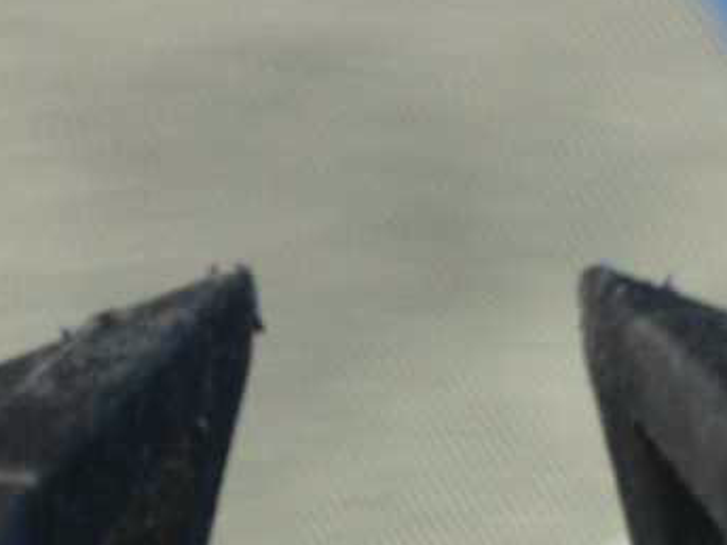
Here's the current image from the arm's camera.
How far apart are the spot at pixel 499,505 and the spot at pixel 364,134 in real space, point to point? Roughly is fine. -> In the real scene, the spot at pixel 499,505 and the spot at pixel 364,134 are separated by 85 mm, point to point.
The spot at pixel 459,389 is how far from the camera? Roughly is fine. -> Measured from the camera, the spot at pixel 459,389 is 288 mm away.
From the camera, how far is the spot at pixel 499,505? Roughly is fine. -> The spot at pixel 499,505 lies at roughly 282 mm from the camera.
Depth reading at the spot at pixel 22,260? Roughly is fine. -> The spot at pixel 22,260 sits 302 mm from the camera.
